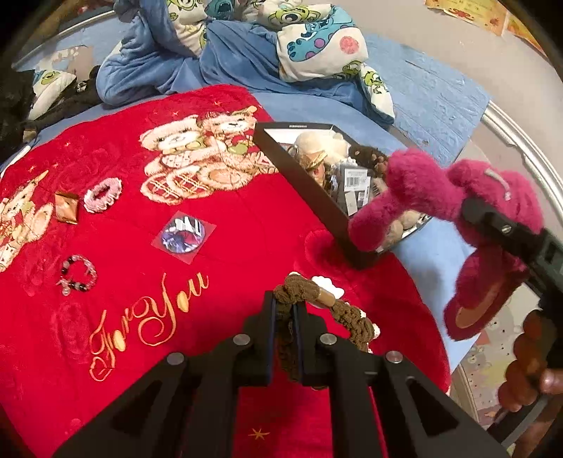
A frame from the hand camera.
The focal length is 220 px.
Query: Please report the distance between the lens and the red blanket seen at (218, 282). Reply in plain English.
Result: In this image, the depth of the red blanket seen at (218, 282) is roughly 22.7 cm.
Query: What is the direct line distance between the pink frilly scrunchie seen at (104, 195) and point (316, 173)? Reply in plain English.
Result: The distance from the pink frilly scrunchie seen at (104, 195) to point (316, 173) is 34.9 cm.
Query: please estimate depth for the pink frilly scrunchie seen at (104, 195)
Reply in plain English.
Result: The pink frilly scrunchie seen at (104, 195) has a depth from the camera of 26.3 cm.
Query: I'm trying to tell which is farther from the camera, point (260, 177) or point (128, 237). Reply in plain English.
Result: Of point (260, 177) and point (128, 237), the one farther from the camera is point (260, 177).
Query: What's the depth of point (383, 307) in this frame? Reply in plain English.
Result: Point (383, 307) is at a depth of 24.3 cm.
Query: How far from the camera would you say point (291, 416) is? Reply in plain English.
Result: In camera coordinates, point (291, 416) has a depth of 16.3 cm.
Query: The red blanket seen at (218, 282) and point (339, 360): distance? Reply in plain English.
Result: The distance of the red blanket seen at (218, 282) from point (339, 360) is about 18.5 cm.
